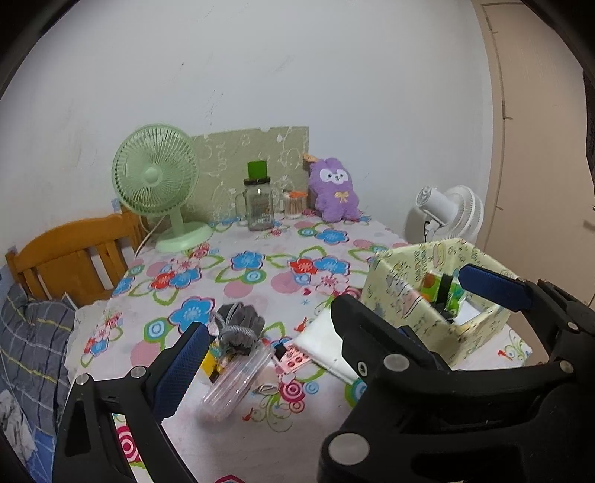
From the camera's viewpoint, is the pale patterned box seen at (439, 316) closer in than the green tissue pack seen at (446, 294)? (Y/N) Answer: Y
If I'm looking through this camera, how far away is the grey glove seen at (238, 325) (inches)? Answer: In camera coordinates, the grey glove seen at (238, 325) has a depth of 9.1 in.
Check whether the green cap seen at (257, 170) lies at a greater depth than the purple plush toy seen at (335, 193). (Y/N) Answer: N
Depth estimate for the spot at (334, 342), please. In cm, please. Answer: The spot at (334, 342) has a depth from the camera of 25.6 cm.
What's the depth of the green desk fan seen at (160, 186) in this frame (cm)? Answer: The distance between the lens and the green desk fan seen at (160, 186) is 41.7 cm.
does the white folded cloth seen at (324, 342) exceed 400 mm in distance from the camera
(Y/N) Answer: N
